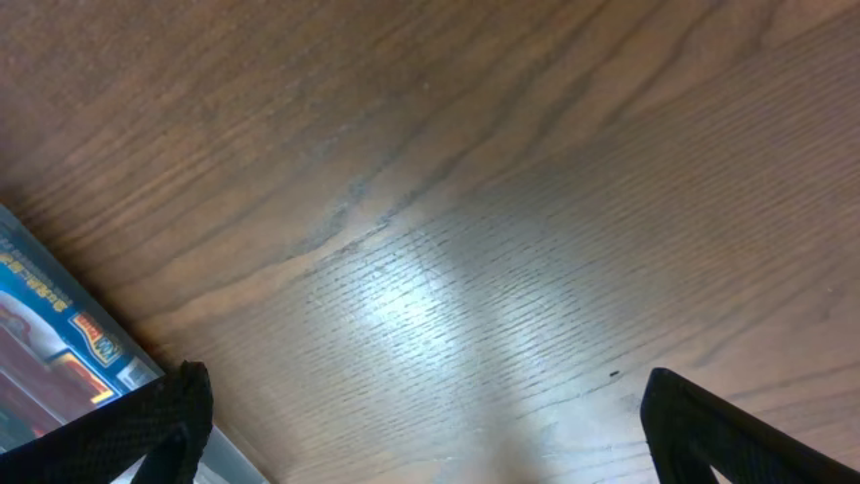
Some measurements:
The lateral move that lines the hand up with the colourful printed package near (73, 362) is 20.0 centimetres left.
The lateral move that lines the hand up with the barcode near (136, 375) is 17.5 centimetres left.
Along the gripper's pointing direction, the colourful printed package near (73, 362) lies ahead of the fingertips by 12.0 centimetres.
The axial distance from the jaws to the barcode near (136, 375) is 12.9 centimetres.
